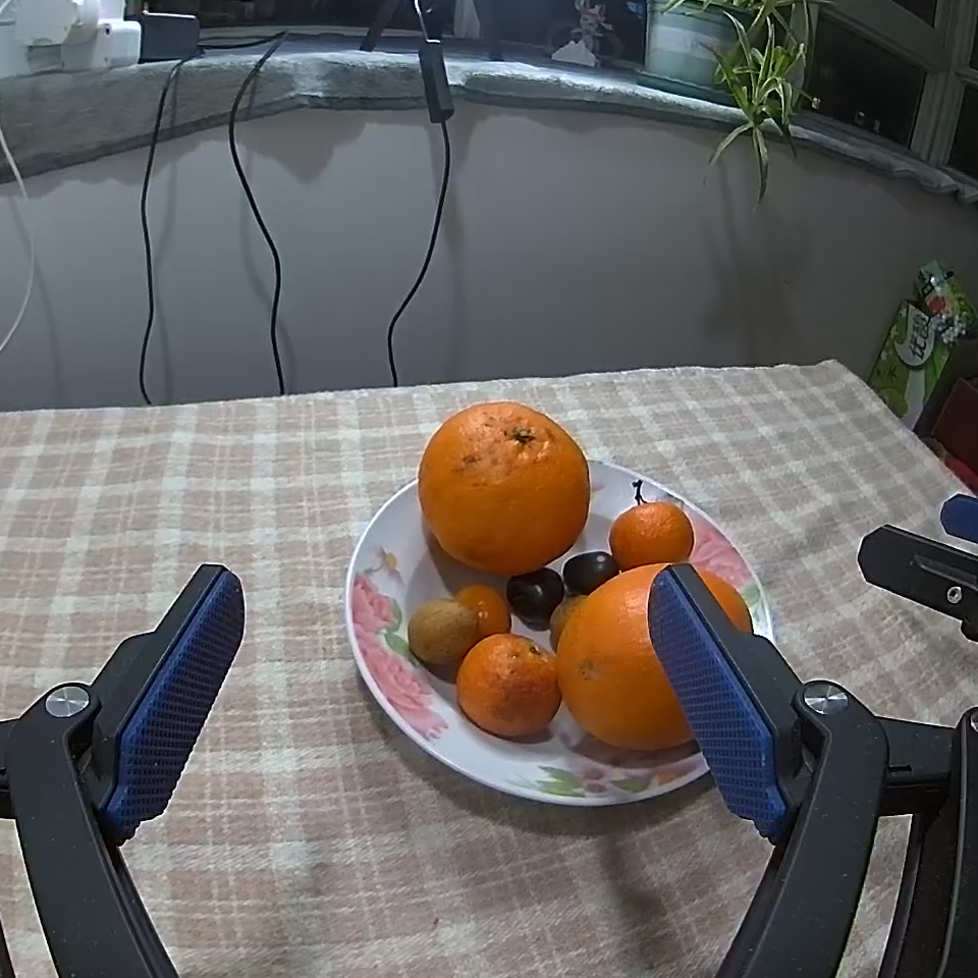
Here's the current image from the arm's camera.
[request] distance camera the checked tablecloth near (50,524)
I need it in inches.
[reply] 10.7
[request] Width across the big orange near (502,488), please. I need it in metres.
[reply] 0.070
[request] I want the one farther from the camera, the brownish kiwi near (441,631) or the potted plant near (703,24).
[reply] potted plant
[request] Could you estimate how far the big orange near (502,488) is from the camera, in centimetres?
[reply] 23.6
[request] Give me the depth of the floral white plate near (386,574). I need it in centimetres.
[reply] 24.9
